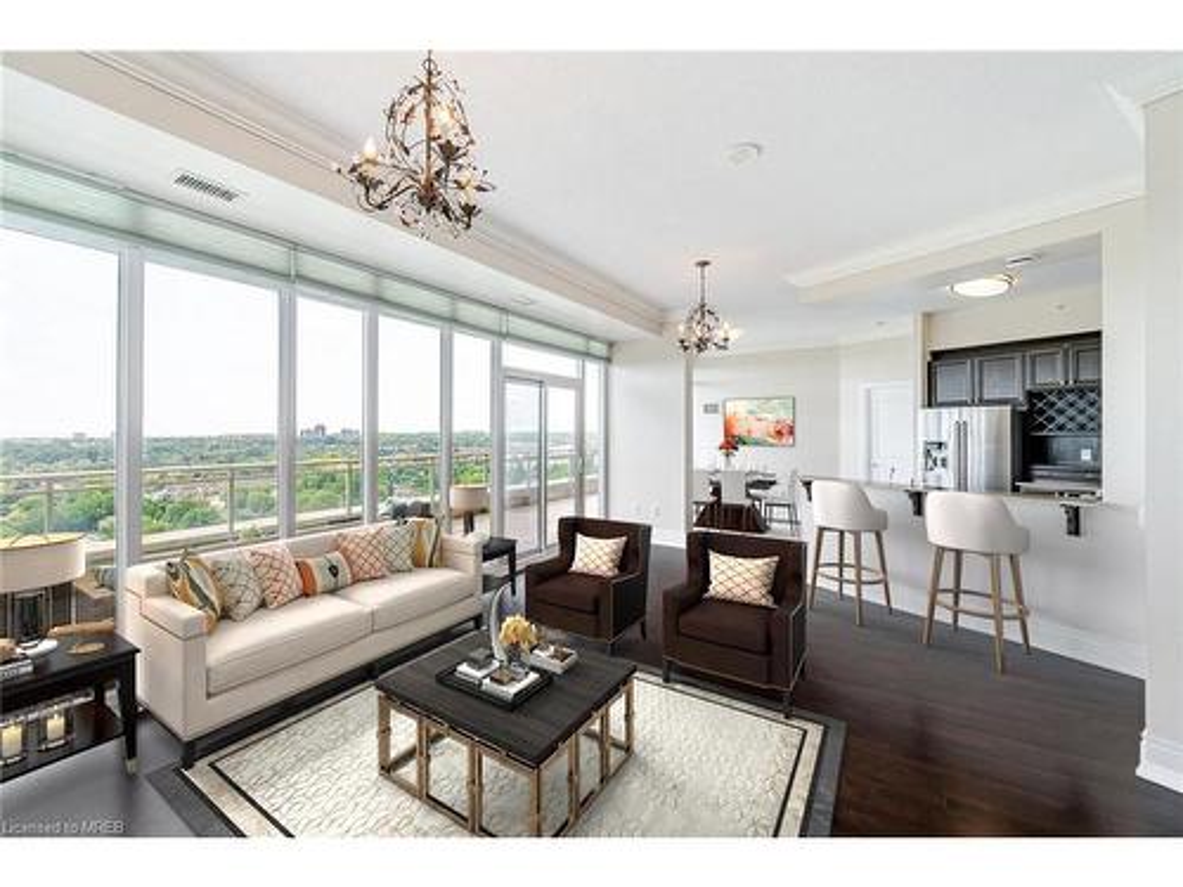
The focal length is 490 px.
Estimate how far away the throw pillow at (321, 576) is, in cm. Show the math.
Opposite edges: (300, 578), (350, 568)
True size ≈ 31.7 cm
Size in the image = √((350 − 300)² + (578 − 568)²) = 51 px
Distance from the camera = focal length × true size ÷ size in the image = 490 × 31.7 ÷ 51 = 304.6 cm
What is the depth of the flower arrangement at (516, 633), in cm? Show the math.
Opposite edges: (498, 633), (538, 633)
True size ≈ 16.1 cm
Size in the image = 538 − 498 = 40 px
Distance from the camera = focal length × true size ÷ size in the image = 490 × 16.1 ÷ 40 = 197.2 cm
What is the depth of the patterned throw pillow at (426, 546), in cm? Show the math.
Opposite edges: (422, 517), (428, 567)
True size ≈ 37.5 cm
Size in the image = √((428 − 422)² + (567 − 517)²) = 50 px
Distance from the camera = focal length × true size ÷ size in the image = 490 × 37.5 ÷ 50 = 367.5 cm
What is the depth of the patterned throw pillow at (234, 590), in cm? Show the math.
Opposite edges: (224, 552), (243, 619)
True size ≈ 37.5 cm
Size in the image = √((243 − 224)² + (619 − 552)²) = 70 px
Distance from the camera = focal length × true size ÷ size in the image = 490 × 37.5 ÷ 70 = 262.5 cm
